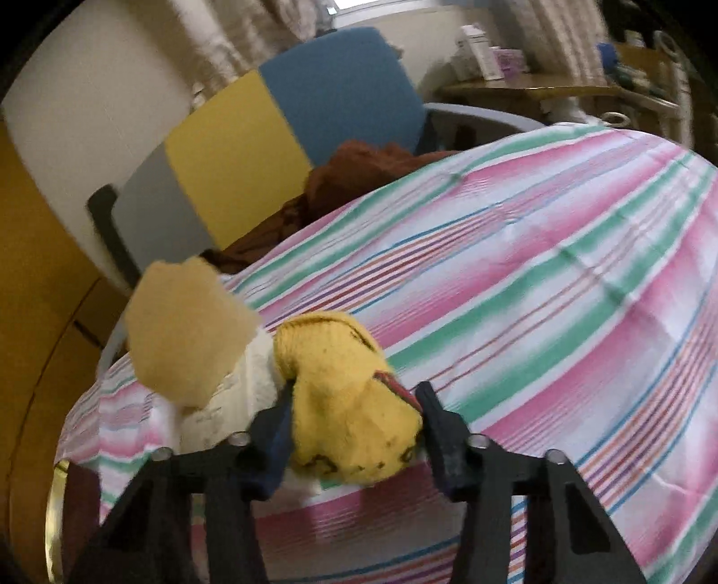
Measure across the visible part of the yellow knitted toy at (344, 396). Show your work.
True span: about 4.0 cm
Opposite edges: (293, 406), (402, 387)
Span in the image = sqrt((402 - 293)^2 + (406 - 387)^2) = 111 px
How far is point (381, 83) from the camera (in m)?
0.56
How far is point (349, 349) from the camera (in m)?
0.10
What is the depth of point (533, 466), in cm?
6.1
